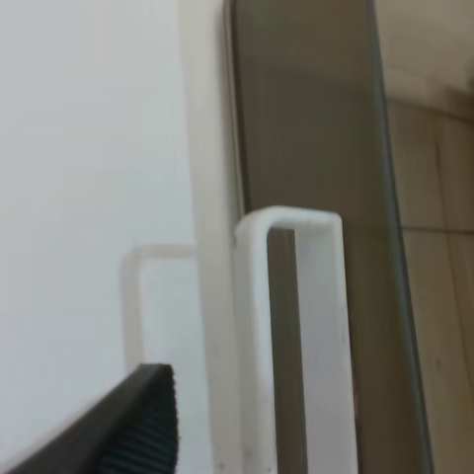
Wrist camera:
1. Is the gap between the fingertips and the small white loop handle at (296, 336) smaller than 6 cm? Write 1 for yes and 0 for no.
0
